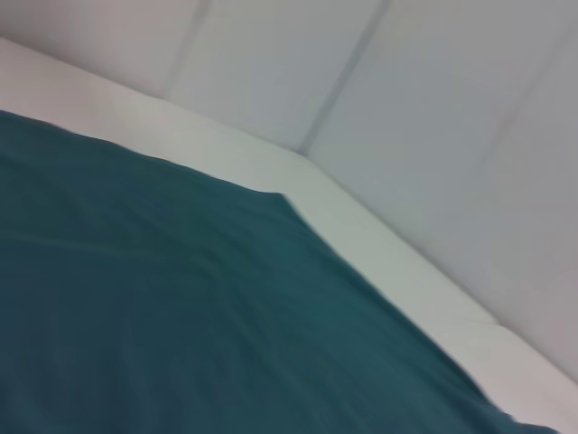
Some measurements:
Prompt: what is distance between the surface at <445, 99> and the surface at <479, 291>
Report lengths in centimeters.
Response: Roughly 37.3 centimeters

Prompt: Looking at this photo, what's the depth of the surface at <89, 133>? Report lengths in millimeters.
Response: Roughly 657 millimeters

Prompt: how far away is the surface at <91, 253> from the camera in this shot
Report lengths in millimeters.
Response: Roughly 424 millimeters

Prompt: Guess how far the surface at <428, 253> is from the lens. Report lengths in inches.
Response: Roughly 41.1 inches

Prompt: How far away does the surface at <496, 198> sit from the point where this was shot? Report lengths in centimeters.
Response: Roughly 96.8 centimeters

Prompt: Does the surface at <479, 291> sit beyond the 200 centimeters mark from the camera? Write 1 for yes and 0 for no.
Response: 0

